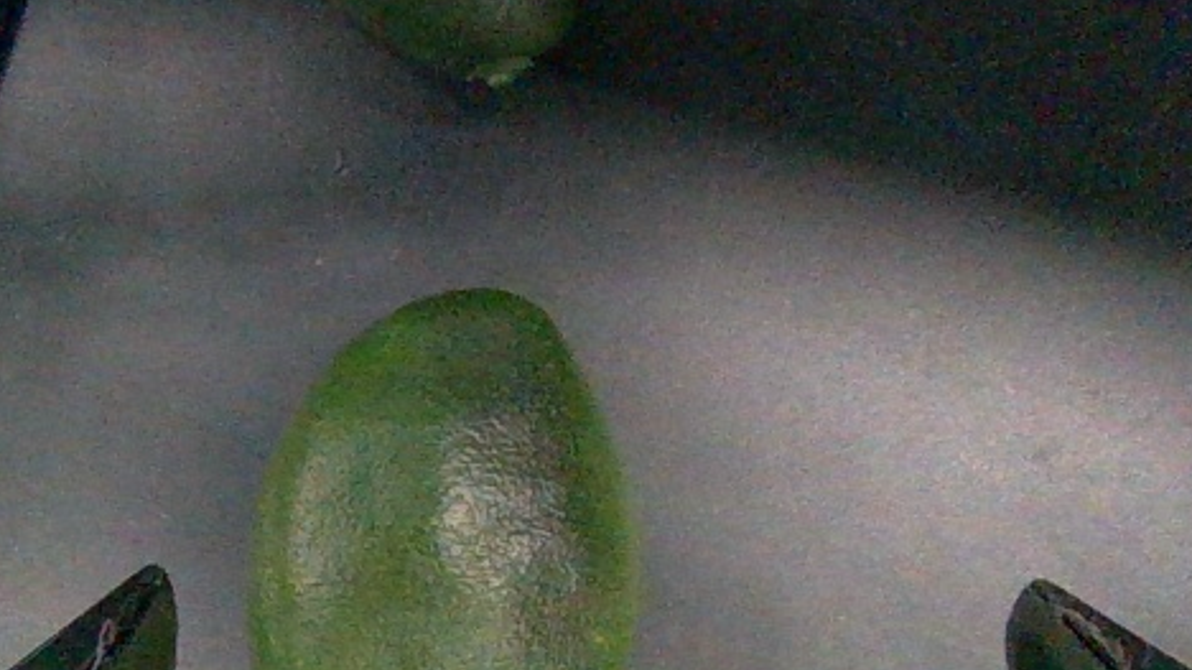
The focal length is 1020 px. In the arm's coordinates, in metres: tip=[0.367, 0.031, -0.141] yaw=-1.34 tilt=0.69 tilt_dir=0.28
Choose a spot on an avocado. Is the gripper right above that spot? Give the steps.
Avocado: at (444, 630)
Where the gripper would land: (577, 598)
Gap right in the picture ≈ -0.016 m
Gap up in the picture ≈ -0.004 m
Picture right, in the arm's axes = (cos(yaw), sin(yaw)) = (cos(-1.34), sin(-1.34)) = (0.229, -0.973)
Picture up, in the arm's axes = (-sin(yaw), cos(yaw)) = (0.973, 0.229)
Move = gap right * picture right + gap up * picture up = -0.016 * (0.229, -0.973) + (-0.004) * (0.973, 0.229) = (-0.008, 0.015) m
New position = tip + move = (0.367, 0.031) + (-0.008, 0.015) = (0.359, 0.046) m
Distance to move = sqrt((-0.008)^2 + 0.015^2) = 0.017 m
Lined up (within 0.02 m)? 0.017 < 0.02, so yes
